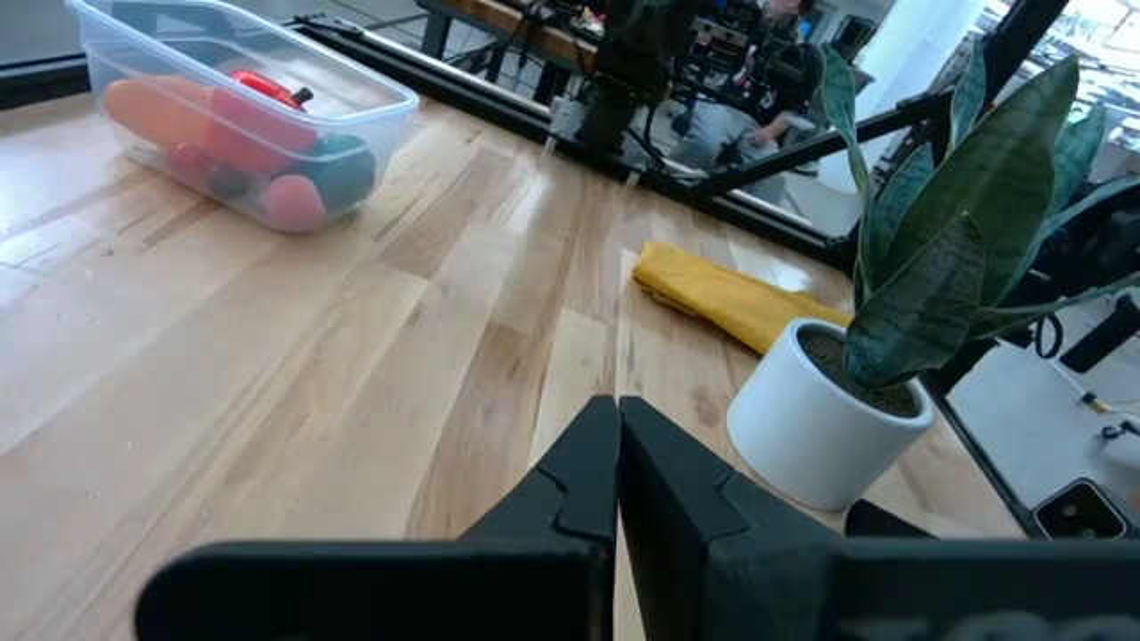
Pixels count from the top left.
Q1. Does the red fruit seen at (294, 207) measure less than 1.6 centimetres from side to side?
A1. no

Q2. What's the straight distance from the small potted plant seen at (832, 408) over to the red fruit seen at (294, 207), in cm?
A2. Looks like 32.4 centimetres.

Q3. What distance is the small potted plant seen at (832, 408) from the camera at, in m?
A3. About 0.307 metres from the camera.

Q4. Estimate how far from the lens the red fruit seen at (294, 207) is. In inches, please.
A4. About 13.3 inches from the camera.

